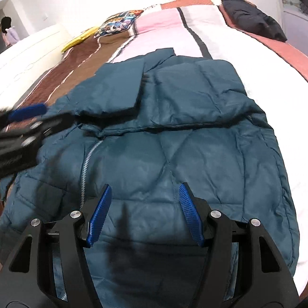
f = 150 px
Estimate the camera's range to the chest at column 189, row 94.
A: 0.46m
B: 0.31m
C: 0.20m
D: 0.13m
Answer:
C
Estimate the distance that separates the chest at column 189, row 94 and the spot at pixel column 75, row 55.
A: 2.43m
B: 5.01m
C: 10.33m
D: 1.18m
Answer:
D
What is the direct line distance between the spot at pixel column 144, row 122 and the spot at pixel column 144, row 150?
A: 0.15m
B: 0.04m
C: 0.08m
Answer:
B
